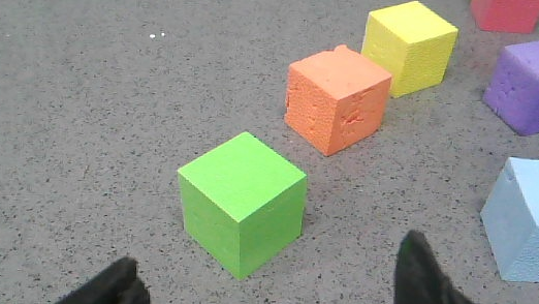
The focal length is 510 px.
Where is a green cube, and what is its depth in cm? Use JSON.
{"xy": [244, 193], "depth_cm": 31.2}
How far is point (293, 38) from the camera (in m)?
0.56
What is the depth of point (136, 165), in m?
0.41
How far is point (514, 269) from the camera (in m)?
0.34
